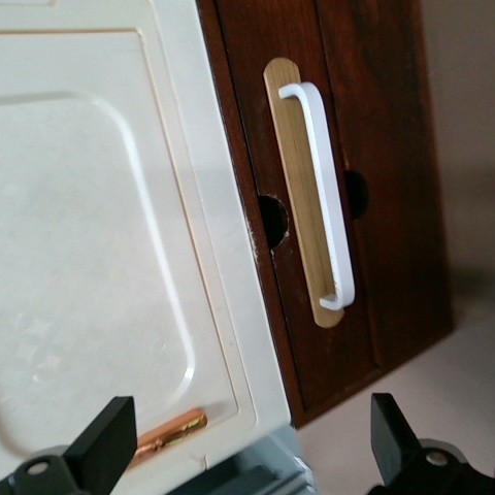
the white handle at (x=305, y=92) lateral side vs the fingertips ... Right.
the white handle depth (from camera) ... 0.26 meters.
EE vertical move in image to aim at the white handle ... Up.
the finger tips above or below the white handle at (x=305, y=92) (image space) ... Below.
